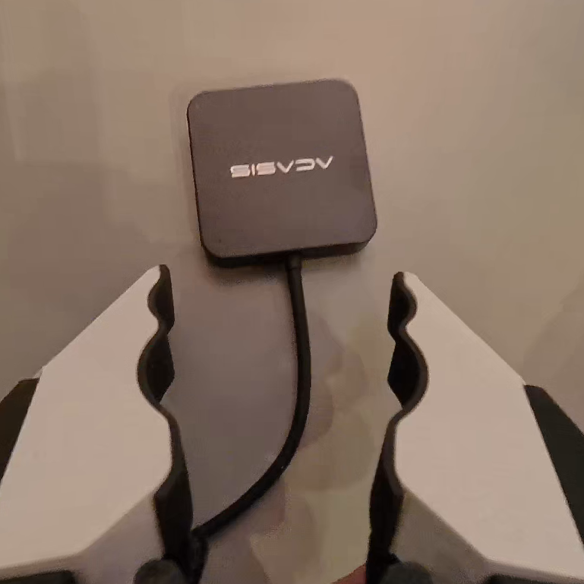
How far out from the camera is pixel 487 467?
73 millimetres

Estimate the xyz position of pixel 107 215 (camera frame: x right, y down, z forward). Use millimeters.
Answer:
(-67, -27, 174)

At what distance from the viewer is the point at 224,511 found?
0.497 feet

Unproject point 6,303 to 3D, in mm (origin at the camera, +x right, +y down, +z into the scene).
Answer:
(-100, 5, 166)

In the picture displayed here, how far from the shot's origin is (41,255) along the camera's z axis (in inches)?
6.68

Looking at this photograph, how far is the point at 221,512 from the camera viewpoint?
0.153 metres

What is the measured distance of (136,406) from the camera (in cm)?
8.3

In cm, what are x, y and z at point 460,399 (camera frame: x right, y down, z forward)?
(3.0, 2.0, 8.7)

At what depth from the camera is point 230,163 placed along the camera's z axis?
0.548 ft

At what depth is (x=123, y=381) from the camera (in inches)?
3.48

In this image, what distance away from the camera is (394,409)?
168 mm

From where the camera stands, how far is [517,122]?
190 millimetres
